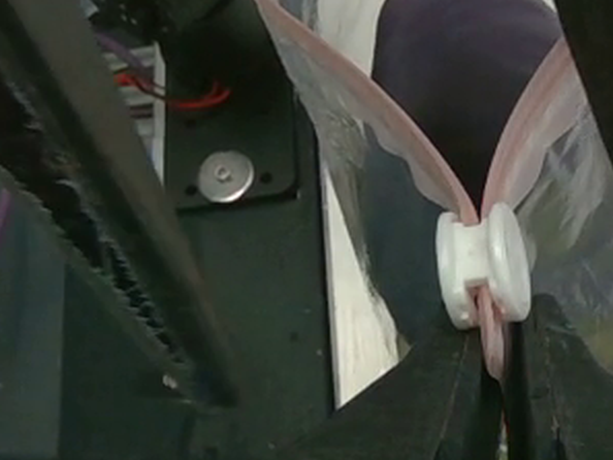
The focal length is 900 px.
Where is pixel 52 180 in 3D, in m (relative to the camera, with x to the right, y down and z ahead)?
(-0.024, -0.005, 0.094)

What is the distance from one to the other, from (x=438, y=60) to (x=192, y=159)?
34.7 cm

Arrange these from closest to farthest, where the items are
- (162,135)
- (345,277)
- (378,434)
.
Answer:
(378,434) < (345,277) < (162,135)

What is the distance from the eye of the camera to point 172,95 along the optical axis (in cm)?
51.5

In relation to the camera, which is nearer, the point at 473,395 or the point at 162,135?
the point at 473,395

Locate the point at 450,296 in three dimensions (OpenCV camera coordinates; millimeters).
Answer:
(19, 9, 116)

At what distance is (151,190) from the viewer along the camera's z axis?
0.344ft

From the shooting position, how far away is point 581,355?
0.104 meters

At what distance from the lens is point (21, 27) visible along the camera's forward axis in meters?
0.087

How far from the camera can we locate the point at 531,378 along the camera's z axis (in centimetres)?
9.7

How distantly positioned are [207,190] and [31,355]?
118 millimetres

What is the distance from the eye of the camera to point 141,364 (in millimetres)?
470

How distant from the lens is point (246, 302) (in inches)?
18.50

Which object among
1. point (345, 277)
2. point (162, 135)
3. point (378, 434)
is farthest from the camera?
point (162, 135)

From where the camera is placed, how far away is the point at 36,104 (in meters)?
0.090

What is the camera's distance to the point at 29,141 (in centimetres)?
9.2

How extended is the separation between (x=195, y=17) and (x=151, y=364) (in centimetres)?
16.9

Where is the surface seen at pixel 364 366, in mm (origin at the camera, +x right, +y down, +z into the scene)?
(30, 66, 446)

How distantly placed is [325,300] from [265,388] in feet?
0.168

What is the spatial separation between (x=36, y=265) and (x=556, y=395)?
0.448m

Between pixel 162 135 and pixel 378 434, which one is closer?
pixel 378 434

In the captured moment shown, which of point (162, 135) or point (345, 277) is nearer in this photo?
point (345, 277)

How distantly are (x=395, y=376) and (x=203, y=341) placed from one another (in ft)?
0.074
